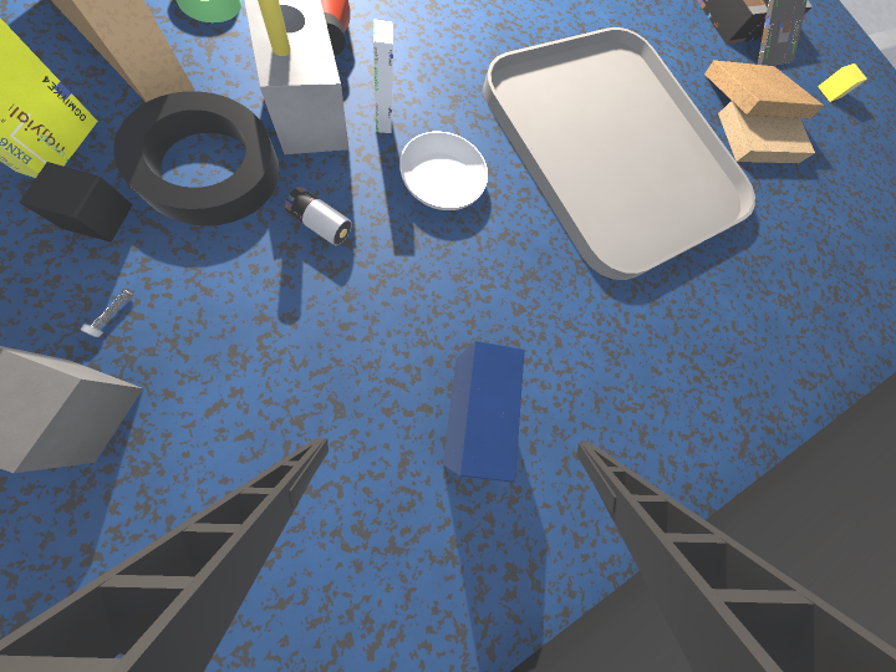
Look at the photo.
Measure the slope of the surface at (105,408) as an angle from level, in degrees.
90 degrees

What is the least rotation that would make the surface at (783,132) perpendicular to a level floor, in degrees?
90 degrees

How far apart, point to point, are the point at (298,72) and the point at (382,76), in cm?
6.8 cm

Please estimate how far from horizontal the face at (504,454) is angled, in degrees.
0 degrees

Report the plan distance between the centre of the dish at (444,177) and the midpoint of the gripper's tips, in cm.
24.9 cm

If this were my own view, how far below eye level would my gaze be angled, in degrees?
72 degrees

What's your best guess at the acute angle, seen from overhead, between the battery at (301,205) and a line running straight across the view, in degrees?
33 degrees

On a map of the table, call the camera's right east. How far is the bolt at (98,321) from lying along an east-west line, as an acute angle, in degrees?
62 degrees

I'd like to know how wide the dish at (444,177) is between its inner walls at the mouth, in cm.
8.4 cm

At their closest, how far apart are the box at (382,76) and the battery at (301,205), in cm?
10.3 cm

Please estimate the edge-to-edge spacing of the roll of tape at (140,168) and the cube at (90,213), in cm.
1.0 cm

